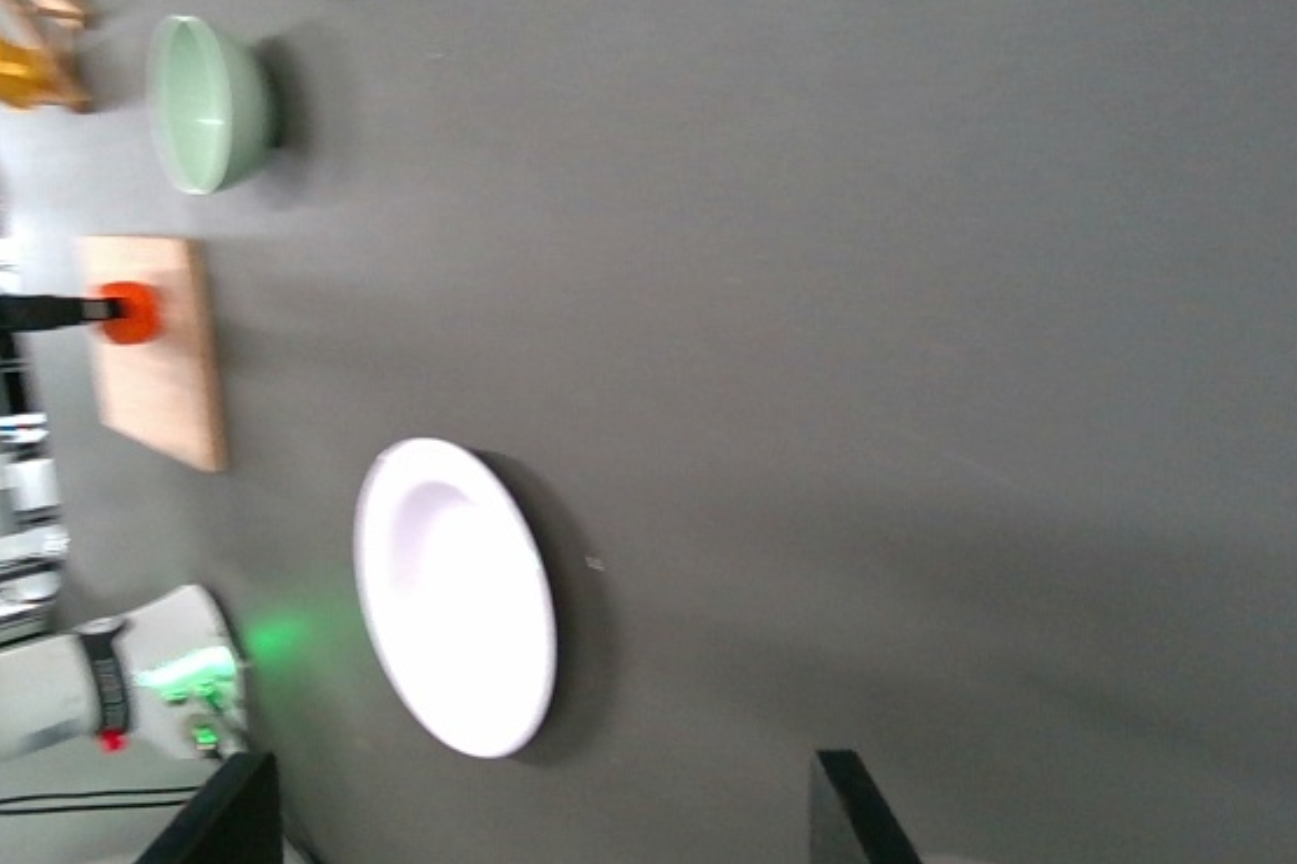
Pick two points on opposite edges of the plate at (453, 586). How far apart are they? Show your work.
True size: about 21.9 cm
Opposite edges: (403, 441), (507, 752)
Apparent size = sqrt((507 - 403)^2 + (752 - 441)^2) = 328 px
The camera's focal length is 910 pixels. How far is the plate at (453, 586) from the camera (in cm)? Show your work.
Distance from the camera = focal length * true size / apparent size = 910 * 21.9 / 328 = 60.8 cm
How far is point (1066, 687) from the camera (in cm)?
36.0
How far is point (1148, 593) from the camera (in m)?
0.332
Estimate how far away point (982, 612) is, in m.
0.380
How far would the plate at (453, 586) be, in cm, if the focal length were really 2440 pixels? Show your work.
Distance from the camera = focal length * true size / apparent size = 2440 * 21.9 / 328 = 162.9 cm
